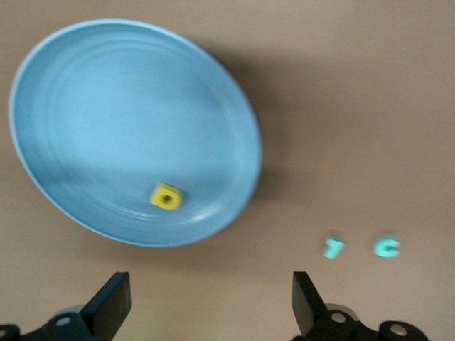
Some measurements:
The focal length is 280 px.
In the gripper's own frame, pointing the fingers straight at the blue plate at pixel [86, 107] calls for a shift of 10.8 cm to the left and 11.1 cm up.
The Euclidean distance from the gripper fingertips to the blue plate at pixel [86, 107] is 17.1 cm.
